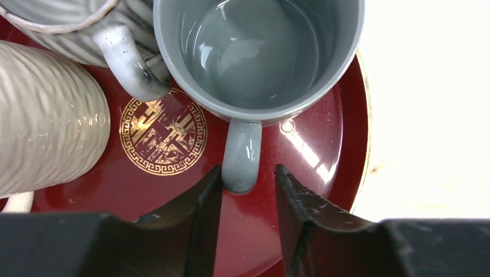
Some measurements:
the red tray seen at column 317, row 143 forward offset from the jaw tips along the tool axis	4.0 centimetres
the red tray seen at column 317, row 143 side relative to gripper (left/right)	Right
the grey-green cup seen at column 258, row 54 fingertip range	8.3 centimetres
